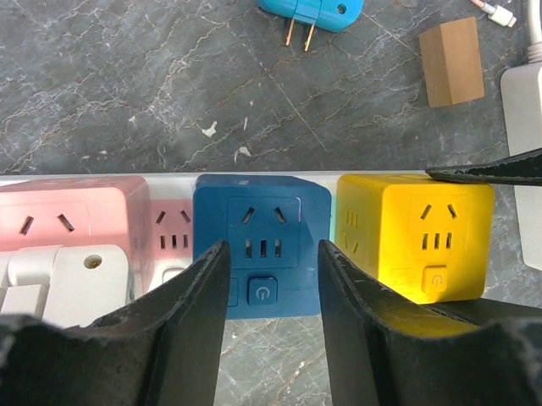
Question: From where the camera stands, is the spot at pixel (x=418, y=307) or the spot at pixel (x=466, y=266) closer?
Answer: spot at pixel (x=418, y=307)

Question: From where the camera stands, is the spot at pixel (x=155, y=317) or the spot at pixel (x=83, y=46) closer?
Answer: spot at pixel (x=155, y=317)

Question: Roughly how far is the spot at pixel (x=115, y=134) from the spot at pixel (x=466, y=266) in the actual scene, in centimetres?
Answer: 20.6

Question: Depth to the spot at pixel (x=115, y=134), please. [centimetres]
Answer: 22.0

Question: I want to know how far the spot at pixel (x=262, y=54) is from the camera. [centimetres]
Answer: 22.8

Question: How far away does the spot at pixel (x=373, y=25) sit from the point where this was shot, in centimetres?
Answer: 23.8

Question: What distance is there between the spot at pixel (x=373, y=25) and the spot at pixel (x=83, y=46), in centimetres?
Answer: 17.8

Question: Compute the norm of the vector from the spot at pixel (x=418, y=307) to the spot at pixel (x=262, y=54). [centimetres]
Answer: 19.0

